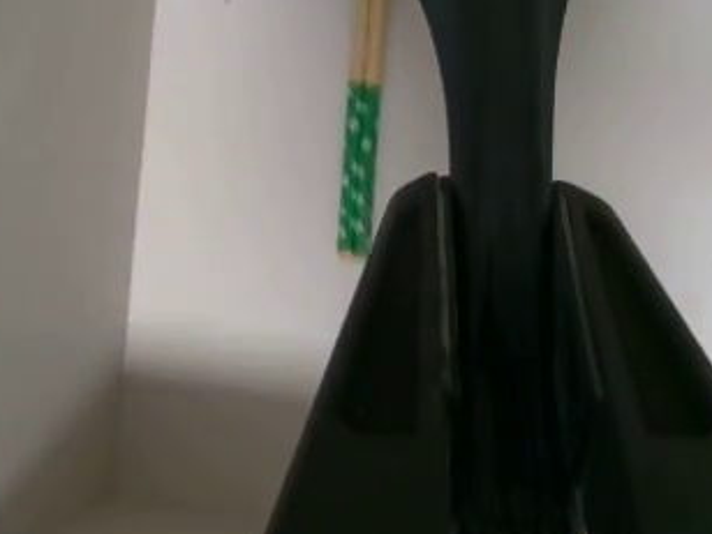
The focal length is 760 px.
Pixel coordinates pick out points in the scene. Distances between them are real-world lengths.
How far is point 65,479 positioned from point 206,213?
0.404 feet

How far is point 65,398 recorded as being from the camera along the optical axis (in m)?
0.325

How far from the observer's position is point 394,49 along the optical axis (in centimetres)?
30.9

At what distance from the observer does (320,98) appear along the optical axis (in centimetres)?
31.9

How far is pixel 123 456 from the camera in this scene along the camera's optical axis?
14.23 inches

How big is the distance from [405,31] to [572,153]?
0.278 feet

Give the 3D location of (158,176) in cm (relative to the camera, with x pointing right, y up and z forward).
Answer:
(-8.6, 4.0, 34.5)

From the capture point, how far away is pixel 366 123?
31.4 centimetres

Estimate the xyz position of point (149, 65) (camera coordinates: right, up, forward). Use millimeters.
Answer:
(-89, 88, 338)

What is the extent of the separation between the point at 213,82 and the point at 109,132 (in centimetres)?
4.8

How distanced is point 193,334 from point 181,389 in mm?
26

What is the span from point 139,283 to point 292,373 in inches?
3.17

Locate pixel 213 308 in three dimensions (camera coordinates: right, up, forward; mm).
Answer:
(-62, -18, 347)

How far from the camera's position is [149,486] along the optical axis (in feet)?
1.185

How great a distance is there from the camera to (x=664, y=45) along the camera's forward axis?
278 mm

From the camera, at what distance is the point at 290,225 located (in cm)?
33.2

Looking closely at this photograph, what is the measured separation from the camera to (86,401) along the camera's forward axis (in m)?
0.337

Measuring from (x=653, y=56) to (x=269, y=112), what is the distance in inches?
6.29
